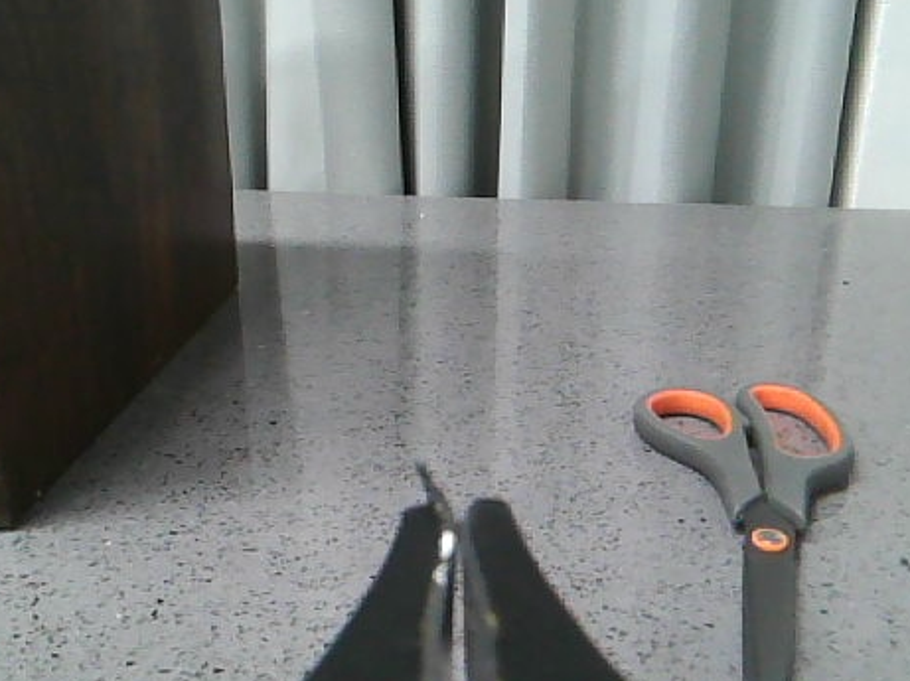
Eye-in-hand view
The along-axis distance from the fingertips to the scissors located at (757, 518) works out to 16.5 cm.
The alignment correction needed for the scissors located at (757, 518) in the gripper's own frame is 9.7 cm to the right and 10.0 cm down.
